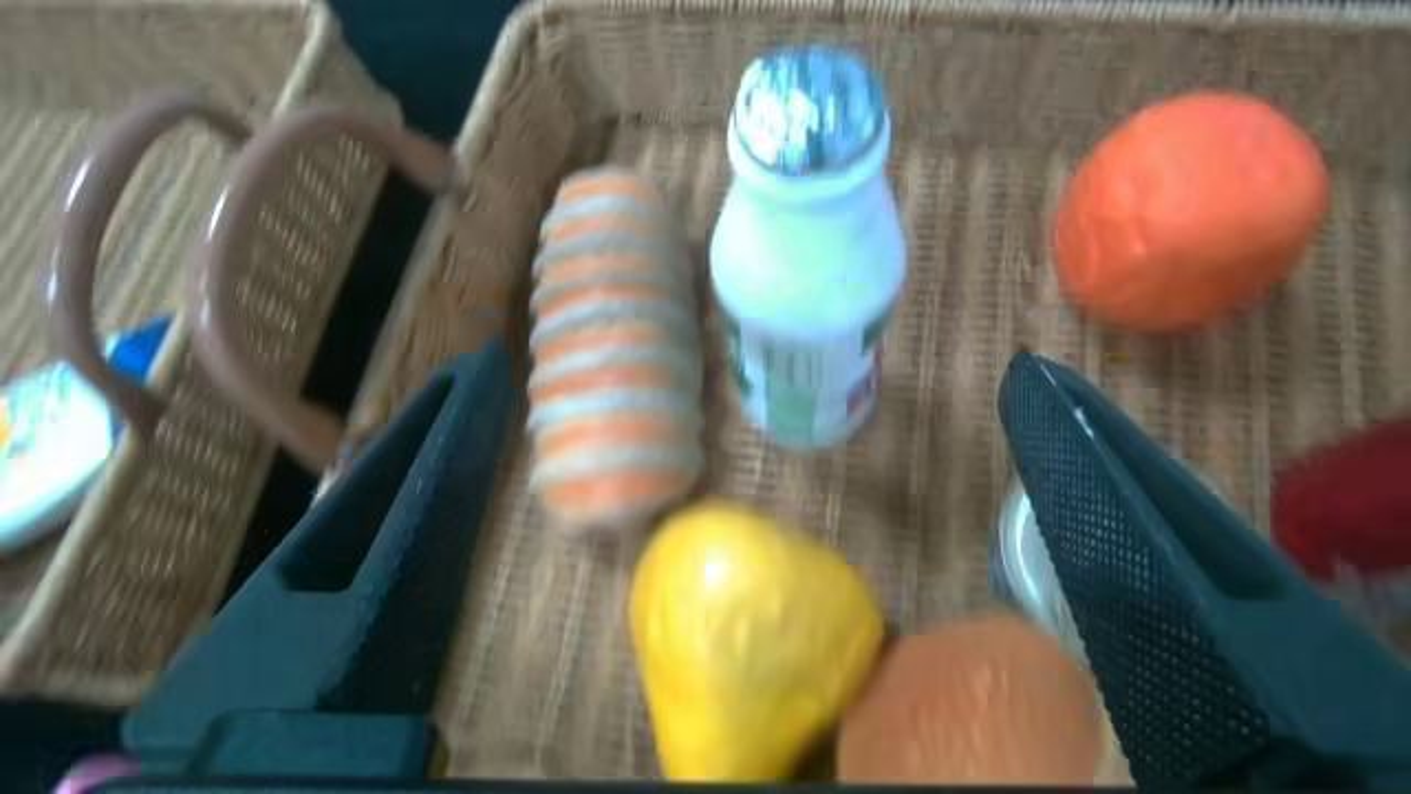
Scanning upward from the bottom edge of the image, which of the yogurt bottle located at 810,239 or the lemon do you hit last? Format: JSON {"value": "the yogurt bottle"}
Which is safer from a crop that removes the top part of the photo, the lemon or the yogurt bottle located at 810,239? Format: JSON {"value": "the lemon"}
